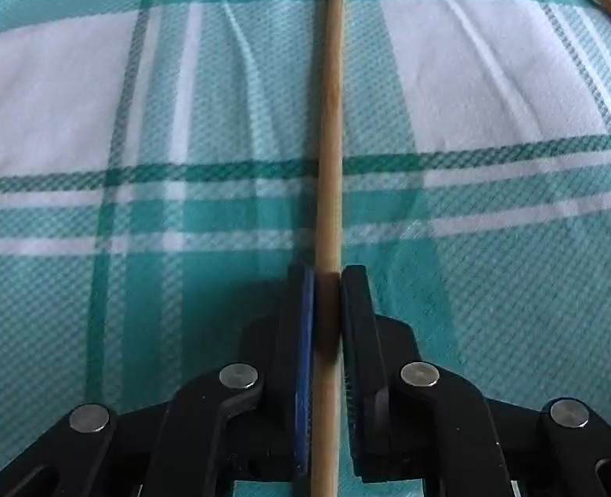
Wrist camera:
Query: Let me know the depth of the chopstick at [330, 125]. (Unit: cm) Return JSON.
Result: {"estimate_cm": 15.0}
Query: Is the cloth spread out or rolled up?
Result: Spread out
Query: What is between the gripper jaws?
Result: A thin wooden stick
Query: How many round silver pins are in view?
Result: Four
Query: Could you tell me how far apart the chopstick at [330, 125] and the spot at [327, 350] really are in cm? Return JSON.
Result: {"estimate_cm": 7.0}
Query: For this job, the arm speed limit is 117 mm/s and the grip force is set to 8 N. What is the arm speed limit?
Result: The arm speed limit is 117 mm/s.
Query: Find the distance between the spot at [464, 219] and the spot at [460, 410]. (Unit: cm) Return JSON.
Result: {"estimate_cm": 8.0}
